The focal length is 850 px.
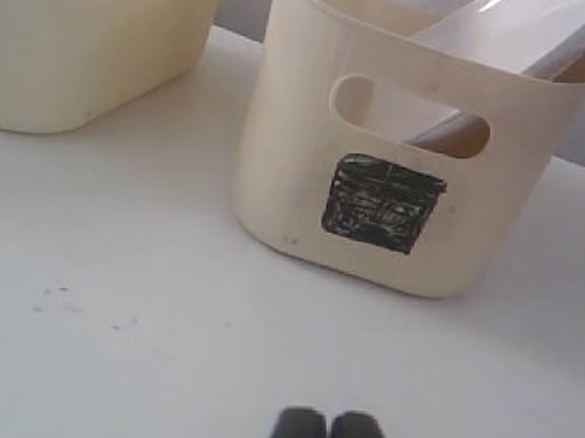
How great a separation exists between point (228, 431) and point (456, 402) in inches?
4.78

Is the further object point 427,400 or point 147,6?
point 147,6

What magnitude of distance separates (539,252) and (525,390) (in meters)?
0.16

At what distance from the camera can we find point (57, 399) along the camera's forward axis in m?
0.35

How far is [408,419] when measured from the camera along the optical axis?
0.40m

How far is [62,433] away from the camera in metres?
0.34

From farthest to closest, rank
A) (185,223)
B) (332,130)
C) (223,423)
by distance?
(185,223) > (332,130) > (223,423)

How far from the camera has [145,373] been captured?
378 mm

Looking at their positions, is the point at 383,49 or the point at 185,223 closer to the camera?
the point at 383,49

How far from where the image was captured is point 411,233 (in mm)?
454

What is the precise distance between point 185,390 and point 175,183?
0.18 m

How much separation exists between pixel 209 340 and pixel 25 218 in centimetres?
12.4

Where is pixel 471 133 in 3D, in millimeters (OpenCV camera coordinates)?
(90, -43, 425)

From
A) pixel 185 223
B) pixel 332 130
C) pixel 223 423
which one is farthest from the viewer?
pixel 185 223

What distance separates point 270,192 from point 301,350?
93mm

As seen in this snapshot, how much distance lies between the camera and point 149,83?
1.938 ft

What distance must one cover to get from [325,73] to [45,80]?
169 mm

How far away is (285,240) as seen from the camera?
1.561 feet

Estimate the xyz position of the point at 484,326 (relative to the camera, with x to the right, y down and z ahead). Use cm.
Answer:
(10.9, 6.2, 47.9)

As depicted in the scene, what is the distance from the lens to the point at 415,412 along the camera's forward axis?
0.40 metres

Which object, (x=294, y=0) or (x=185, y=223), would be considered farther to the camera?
(x=185, y=223)

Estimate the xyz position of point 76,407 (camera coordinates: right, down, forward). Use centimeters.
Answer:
(-8.8, 7.8, 35.3)

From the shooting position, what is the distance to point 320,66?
405 mm
